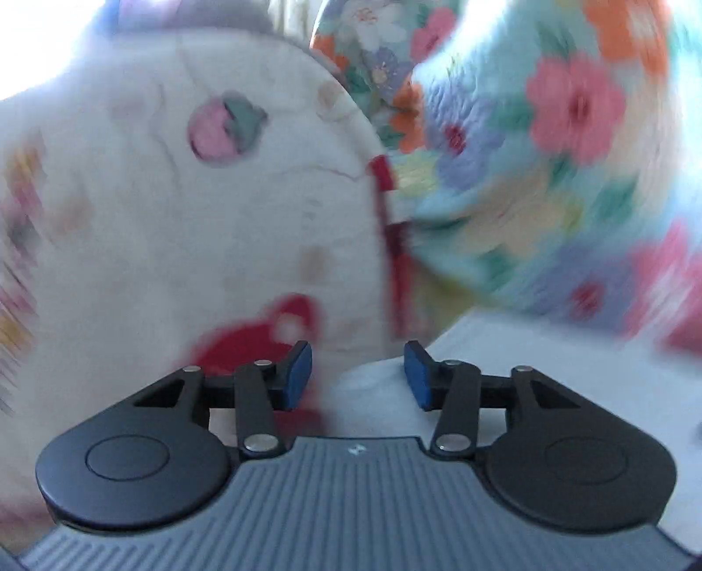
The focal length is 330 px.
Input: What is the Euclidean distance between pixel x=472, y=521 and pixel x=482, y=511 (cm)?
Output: 0.3 cm
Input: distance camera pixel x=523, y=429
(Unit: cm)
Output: 6.2 cm
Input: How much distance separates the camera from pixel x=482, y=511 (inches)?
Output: 1.7 in
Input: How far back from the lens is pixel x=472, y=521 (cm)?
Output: 4.1 cm
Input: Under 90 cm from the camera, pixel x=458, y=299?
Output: yes
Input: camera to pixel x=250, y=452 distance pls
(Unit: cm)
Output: 5.9 cm
